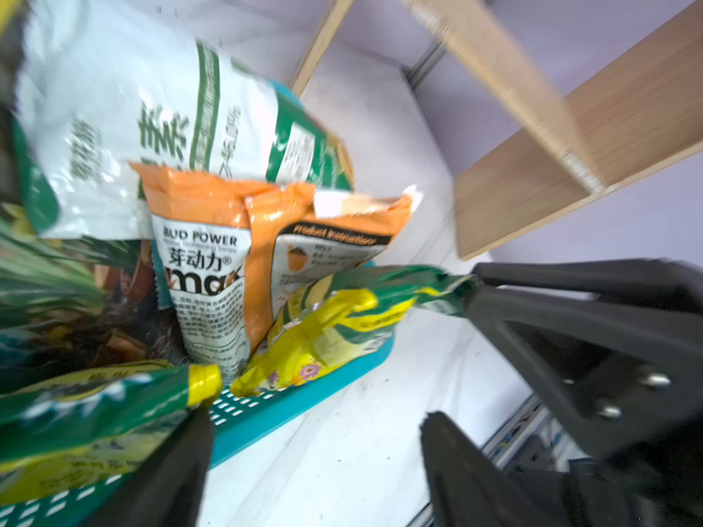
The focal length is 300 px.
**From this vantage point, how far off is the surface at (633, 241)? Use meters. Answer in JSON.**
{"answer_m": 0.529}

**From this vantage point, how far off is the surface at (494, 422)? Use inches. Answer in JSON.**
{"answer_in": 17.8}

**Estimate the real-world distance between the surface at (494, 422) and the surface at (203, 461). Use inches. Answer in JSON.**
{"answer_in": 18.6}

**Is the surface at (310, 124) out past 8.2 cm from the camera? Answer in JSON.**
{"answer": true}

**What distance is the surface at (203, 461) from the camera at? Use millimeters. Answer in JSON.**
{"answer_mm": 82}

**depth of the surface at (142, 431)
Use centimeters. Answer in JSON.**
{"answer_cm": 7.3}

